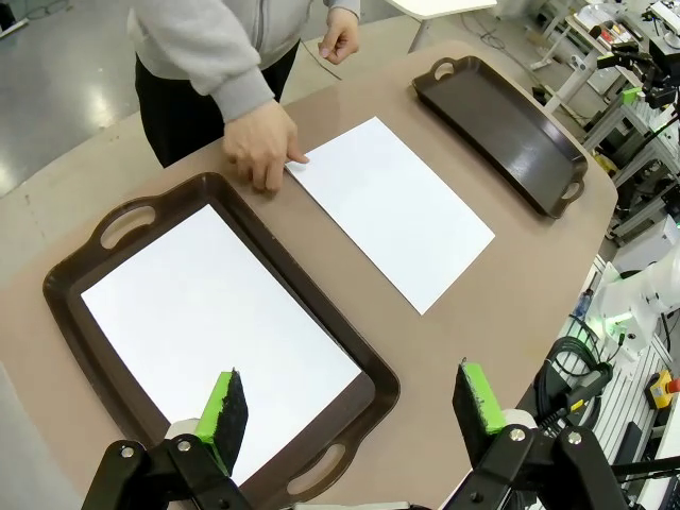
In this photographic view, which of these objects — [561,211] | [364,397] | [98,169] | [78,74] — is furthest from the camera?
[78,74]

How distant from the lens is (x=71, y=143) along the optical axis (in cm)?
133.7

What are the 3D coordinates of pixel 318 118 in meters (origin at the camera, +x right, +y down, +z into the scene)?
(-0.047, -0.260, 0.614)

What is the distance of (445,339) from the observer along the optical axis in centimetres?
51.5

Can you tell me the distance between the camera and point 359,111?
647 millimetres

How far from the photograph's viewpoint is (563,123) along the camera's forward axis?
246.7cm

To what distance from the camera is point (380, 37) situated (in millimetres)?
2202

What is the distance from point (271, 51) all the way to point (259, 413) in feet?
1.913

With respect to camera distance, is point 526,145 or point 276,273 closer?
point 276,273

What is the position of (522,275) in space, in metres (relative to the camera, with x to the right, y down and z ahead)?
(0.297, 0.006, 0.600)

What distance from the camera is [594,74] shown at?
2.911 metres

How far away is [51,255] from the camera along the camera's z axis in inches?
15.92

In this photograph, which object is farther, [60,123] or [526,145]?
[60,123]

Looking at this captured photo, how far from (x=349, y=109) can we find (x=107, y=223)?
0.442 m

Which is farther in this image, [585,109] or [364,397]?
[585,109]

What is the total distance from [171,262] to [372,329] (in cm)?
27.2

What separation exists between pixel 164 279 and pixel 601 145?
2.879 metres

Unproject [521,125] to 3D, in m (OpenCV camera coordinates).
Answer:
(0.401, -0.334, 0.772)

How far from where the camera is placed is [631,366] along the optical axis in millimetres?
758

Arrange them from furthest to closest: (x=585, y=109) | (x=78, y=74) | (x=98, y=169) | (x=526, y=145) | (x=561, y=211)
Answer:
(x=585, y=109) > (x=78, y=74) > (x=98, y=169) > (x=526, y=145) > (x=561, y=211)

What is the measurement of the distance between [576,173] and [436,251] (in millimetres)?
478

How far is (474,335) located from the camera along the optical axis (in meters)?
0.530

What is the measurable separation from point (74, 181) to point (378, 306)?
1.468 metres
